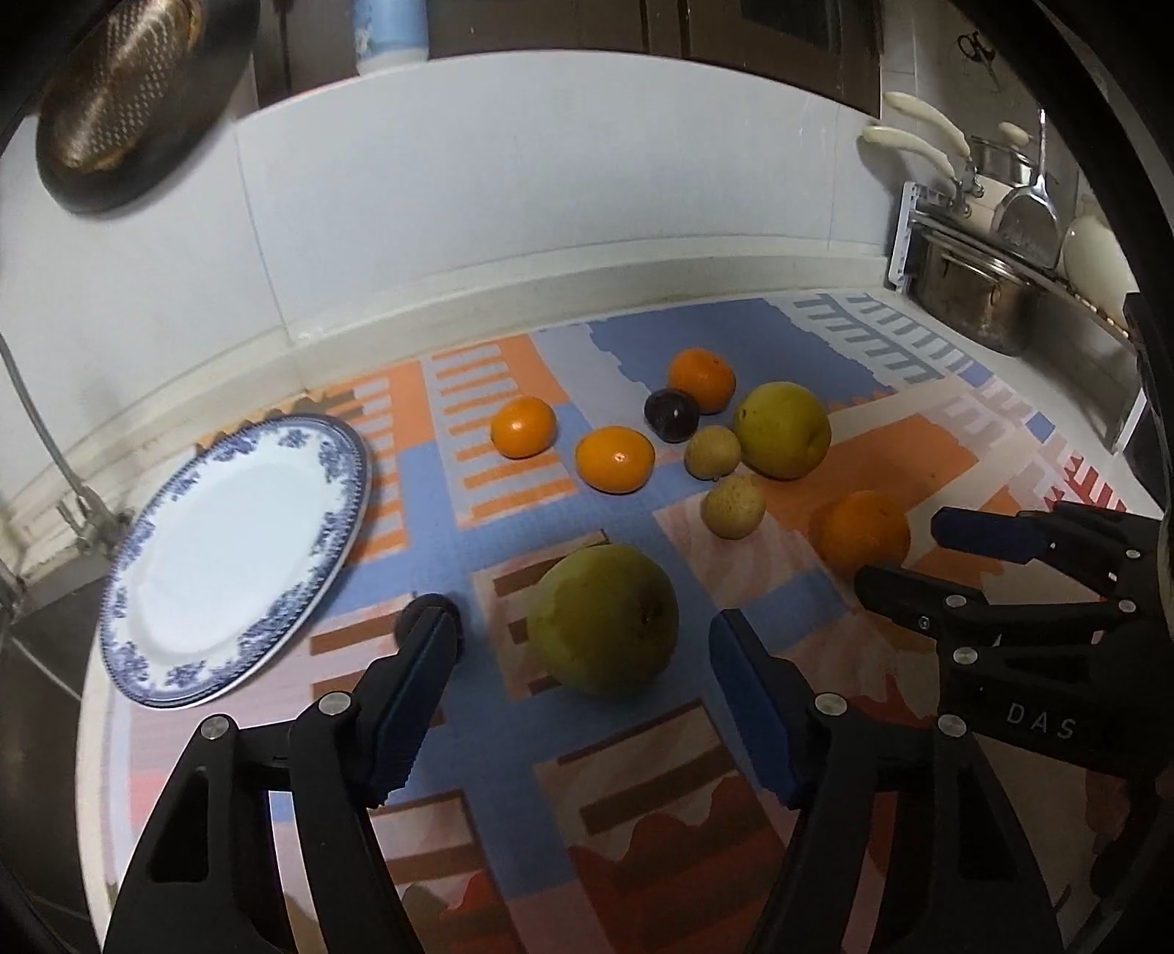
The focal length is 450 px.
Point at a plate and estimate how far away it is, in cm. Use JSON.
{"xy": [242, 541], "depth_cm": 20.2}
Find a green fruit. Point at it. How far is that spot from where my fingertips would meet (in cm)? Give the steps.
Where the fingertips would meet: pixel (580, 615), depth ≈ 13.1 cm
Green fruit: pixel (601, 624), depth ≈ 12.1 cm
Ahead = object depth − fingertip depth = 12.1 − 13.1 = -1.0 cm
Right of the fingertips ≈ 0.6 cm
Down from the fingertips ≈ 0.0 cm
Straight-line distance = √(ahead² + right² + down²) = √((-1.0)² + 0.6² + 0.0²) = 1.2 cm
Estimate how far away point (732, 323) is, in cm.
35.1
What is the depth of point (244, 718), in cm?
13.3
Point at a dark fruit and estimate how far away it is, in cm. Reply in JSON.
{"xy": [670, 412], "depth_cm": 22.9}
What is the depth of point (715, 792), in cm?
11.7
